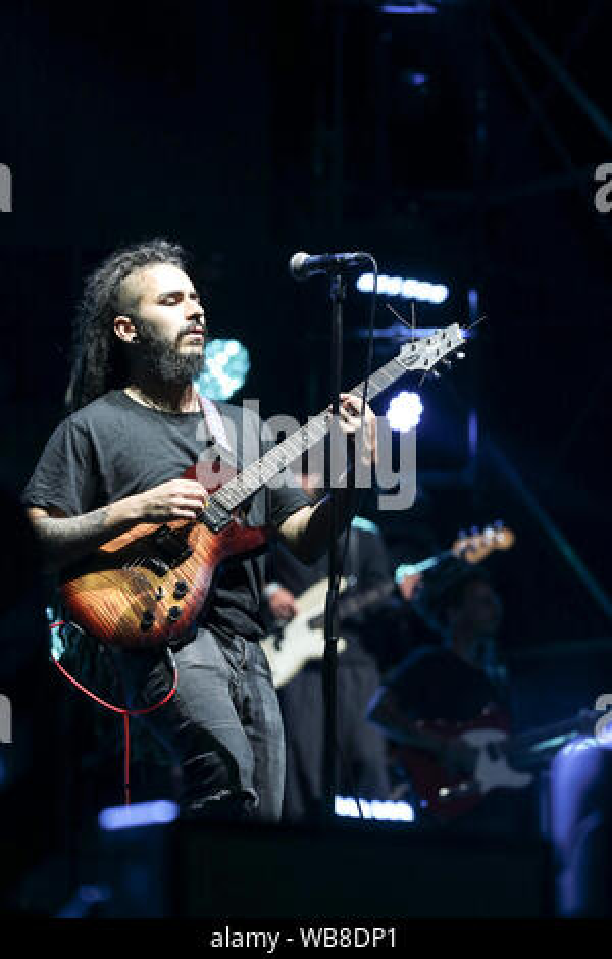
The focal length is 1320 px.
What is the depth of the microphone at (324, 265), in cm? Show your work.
Opposite edges: (288, 265), (369, 265)
Physical size across the line of sight ≈ 26.5 cm
Apparent size = 369 - 288 = 81 px
Depth = focal length * physical size / apparent size = 1320 * 26.5 / 81 = 431.9 cm
